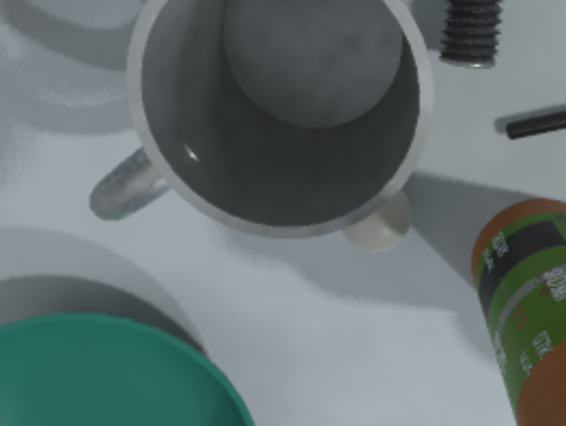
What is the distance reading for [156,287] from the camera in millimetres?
294

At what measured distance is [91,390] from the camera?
309mm

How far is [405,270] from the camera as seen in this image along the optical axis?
28.0 centimetres

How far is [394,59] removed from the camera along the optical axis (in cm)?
24.9

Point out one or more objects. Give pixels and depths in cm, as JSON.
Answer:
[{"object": "mug", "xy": [274, 89], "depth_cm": 25.8}]

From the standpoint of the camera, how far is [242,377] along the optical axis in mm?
305
